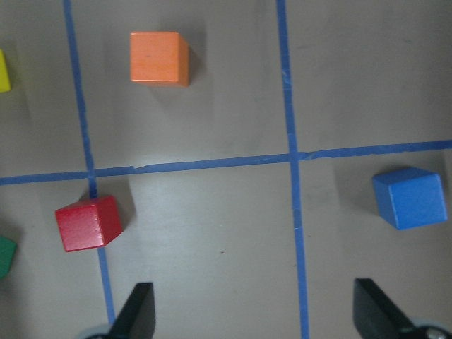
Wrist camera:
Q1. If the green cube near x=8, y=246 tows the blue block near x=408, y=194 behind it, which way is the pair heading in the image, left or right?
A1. left

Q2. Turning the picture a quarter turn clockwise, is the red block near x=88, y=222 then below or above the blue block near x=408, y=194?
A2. above

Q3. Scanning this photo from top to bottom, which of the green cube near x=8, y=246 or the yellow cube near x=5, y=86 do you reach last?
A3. the green cube

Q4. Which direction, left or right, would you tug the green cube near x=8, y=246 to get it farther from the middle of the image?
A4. left

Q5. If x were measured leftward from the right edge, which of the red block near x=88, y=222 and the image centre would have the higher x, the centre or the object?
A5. the object

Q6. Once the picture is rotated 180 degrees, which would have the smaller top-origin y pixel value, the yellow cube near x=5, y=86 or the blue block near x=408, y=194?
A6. the blue block

